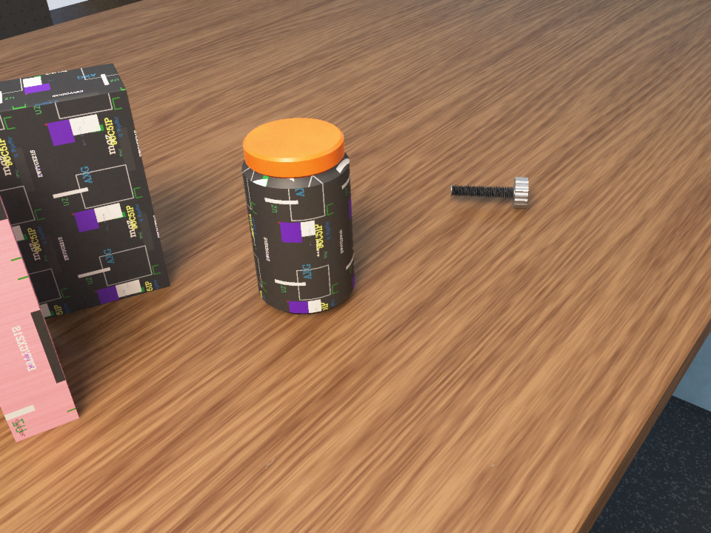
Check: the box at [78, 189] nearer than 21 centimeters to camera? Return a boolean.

false

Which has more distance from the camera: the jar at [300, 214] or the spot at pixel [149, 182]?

spot at pixel [149, 182]

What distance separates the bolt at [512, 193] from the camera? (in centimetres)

65.5

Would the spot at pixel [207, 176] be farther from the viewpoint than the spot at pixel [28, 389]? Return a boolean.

true

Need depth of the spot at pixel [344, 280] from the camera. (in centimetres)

53.7

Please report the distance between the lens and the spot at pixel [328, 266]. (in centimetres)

51.9

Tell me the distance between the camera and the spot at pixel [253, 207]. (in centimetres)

50.0

